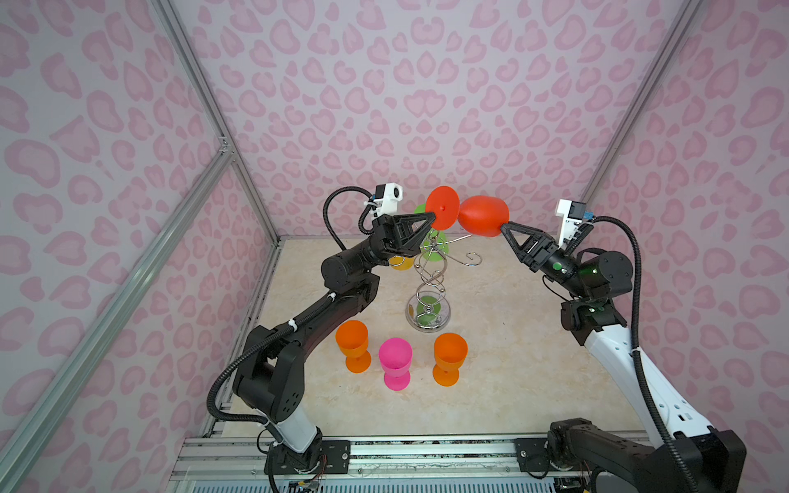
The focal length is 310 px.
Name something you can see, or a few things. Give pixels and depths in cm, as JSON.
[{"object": "pink wine glass", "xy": [396, 364], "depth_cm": 73.0}]
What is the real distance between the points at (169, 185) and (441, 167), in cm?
76.0
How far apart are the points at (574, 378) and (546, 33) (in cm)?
91.4
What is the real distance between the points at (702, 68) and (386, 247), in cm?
84.6
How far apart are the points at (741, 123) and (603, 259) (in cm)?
48.6
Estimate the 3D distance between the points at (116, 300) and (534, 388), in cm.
98.5
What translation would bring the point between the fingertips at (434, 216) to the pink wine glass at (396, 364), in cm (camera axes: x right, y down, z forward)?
-7.3, 32.3, 19.0
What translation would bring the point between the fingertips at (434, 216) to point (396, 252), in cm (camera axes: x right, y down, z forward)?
-6.8, 6.1, 3.4
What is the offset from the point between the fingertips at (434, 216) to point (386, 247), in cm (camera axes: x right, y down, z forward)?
-8.5, 5.5, 0.1
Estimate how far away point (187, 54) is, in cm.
75.1
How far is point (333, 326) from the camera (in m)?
0.56
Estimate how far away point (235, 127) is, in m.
0.92
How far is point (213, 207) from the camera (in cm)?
89.9
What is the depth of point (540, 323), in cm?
98.1
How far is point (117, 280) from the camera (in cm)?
60.4
